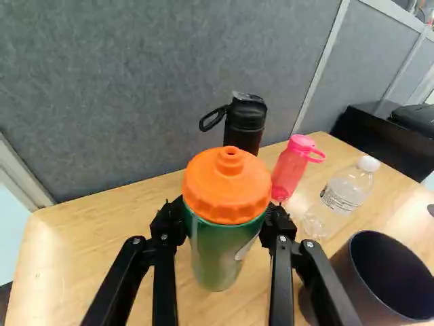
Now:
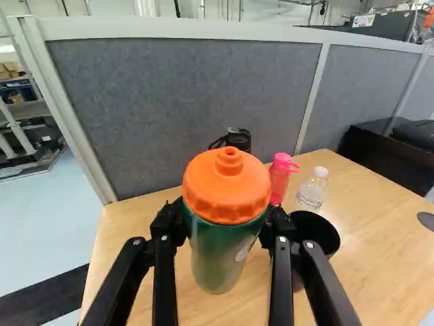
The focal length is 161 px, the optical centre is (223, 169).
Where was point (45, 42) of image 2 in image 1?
out of view
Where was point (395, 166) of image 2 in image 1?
[391, 151]
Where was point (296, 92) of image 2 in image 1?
[306, 56]
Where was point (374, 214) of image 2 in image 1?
[389, 209]
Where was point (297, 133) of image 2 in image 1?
[297, 111]
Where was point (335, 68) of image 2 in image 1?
[349, 31]
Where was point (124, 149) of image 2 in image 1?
[55, 125]
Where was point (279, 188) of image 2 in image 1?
[288, 181]
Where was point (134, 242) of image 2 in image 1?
on the gripper
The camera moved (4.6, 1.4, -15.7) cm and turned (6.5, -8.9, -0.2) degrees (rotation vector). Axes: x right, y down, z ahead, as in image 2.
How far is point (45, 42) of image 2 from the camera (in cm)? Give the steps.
Same point in image 1: out of view, so can't triangulate
Depth ≈ 32.3 cm
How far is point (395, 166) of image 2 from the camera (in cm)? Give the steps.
Same point in image 1: (391, 151)
Lens distortion: too large to triangulate
Depth ≈ 75.8 cm
